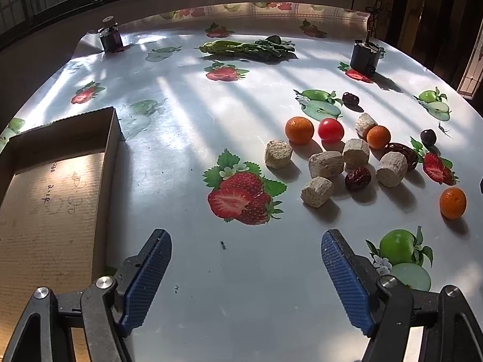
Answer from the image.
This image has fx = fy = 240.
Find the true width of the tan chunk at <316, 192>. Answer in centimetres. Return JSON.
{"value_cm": 3.0}
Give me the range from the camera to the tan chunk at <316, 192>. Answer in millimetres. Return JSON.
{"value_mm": 203}
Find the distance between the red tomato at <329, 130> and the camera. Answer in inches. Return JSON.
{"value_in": 10.4}
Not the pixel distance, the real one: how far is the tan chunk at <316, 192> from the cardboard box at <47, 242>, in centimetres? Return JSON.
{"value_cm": 26.7}
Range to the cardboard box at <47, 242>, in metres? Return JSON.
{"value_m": 0.172}
